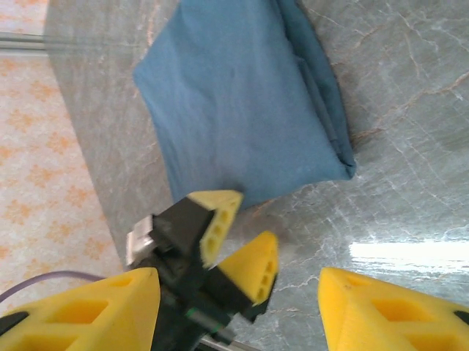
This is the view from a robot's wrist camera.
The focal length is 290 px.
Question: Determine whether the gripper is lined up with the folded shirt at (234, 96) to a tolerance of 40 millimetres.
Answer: yes

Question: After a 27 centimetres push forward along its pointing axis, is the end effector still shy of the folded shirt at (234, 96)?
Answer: no

